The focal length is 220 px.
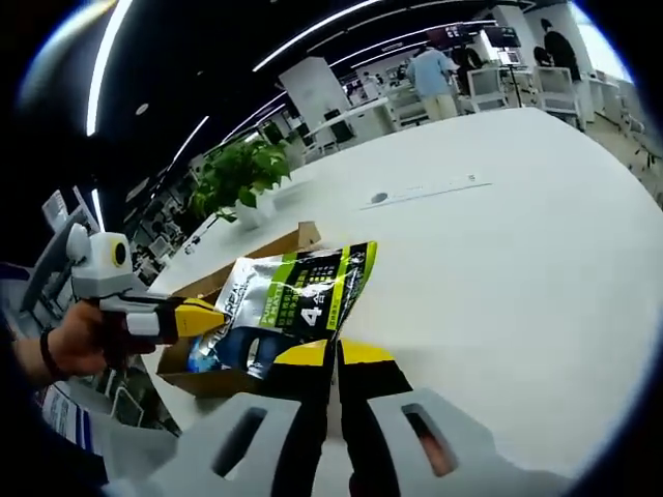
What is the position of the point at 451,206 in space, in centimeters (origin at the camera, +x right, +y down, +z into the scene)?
(20.7, -6.7, 33.7)

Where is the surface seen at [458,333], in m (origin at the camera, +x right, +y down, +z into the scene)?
(0.132, 0.093, 0.187)

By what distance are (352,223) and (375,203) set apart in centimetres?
7.1

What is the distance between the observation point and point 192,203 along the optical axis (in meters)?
0.600

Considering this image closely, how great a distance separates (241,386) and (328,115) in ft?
17.731

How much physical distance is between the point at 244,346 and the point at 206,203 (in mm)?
599

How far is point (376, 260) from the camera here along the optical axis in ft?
1.100

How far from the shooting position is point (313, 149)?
4.043m

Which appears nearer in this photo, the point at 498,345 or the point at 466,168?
the point at 498,345

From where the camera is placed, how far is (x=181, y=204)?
16.323 feet

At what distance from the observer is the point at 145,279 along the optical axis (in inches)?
146.21

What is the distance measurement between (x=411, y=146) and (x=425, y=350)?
0.643 m

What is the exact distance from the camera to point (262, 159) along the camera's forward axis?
24.10 inches

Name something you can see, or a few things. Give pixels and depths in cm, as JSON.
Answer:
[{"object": "potted plant", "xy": [240, 178], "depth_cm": 60.0}]

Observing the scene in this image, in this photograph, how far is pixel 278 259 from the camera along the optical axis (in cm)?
20.8

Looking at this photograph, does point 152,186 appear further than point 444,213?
Yes

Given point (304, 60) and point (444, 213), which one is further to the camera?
point (304, 60)

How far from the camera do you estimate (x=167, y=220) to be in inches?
187.20
